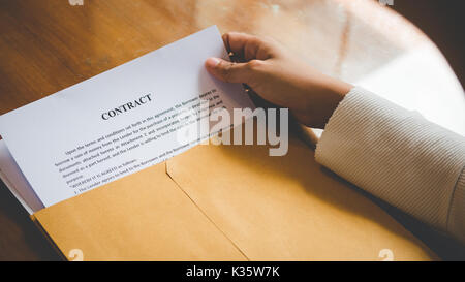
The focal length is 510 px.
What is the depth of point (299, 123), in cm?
50.0
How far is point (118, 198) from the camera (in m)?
0.430
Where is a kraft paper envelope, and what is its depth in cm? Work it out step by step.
Position in the image: (227, 211)
Edge pixels: (35, 214), (435, 257)
Apparent size = √((435 - 35)² + (257 - 214)²) = 402 px
Actual size ≈ 34.0 cm
Distance = focal length · actual size / apparent size = 510 · 34.0 / 402 = 43.1 cm
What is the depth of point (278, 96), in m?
0.487
